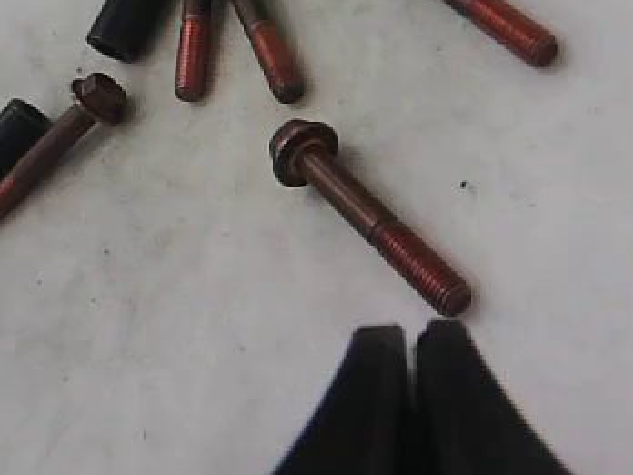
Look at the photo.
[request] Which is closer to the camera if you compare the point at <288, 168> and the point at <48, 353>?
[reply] The point at <288, 168> is the nearer one.
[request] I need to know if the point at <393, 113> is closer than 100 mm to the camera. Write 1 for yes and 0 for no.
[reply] 0
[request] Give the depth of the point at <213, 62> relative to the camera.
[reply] About 297 mm from the camera.
